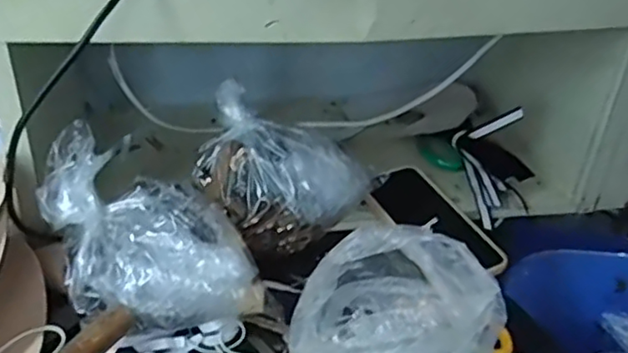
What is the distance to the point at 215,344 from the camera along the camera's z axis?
0.499m

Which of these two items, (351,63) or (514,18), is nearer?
(514,18)

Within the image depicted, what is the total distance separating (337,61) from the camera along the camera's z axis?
0.809m

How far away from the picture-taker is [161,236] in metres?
0.477

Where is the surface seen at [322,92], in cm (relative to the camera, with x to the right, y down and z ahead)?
(1.2, -11.6, 84.7)

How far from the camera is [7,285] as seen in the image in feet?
1.684

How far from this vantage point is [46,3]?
467 mm

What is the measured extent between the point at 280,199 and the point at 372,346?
18.9 cm

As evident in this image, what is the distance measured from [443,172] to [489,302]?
12.81 inches

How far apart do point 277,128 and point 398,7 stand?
161 mm

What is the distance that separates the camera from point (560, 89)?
0.698 m

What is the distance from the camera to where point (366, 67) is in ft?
2.667

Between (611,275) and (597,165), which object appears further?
(611,275)

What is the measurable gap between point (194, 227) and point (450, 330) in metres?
0.213

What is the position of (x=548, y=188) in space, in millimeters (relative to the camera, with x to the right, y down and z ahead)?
(271, 14, 721)

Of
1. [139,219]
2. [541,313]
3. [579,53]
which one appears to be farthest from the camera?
[541,313]

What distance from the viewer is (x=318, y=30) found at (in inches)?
20.11

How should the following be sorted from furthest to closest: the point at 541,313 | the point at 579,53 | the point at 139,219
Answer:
the point at 541,313 > the point at 579,53 > the point at 139,219

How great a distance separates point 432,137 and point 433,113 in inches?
2.71

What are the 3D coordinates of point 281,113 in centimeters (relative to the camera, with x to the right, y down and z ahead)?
(-4.6, -9.0, 87.4)

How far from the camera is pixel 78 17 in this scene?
1.581 feet

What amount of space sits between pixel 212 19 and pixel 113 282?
0.725 ft

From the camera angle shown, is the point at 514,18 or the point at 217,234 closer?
the point at 217,234
